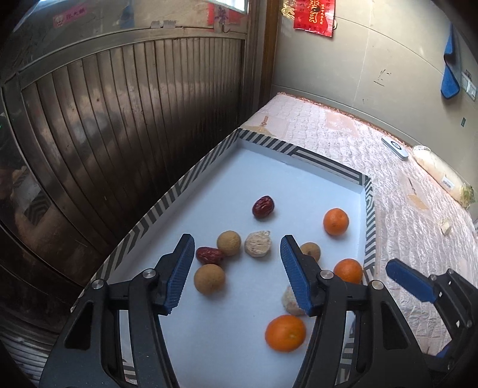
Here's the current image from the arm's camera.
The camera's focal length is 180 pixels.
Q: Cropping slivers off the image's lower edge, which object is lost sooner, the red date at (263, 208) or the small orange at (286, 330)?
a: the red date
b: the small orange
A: b
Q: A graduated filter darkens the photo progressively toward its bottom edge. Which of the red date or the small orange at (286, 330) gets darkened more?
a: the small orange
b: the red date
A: a
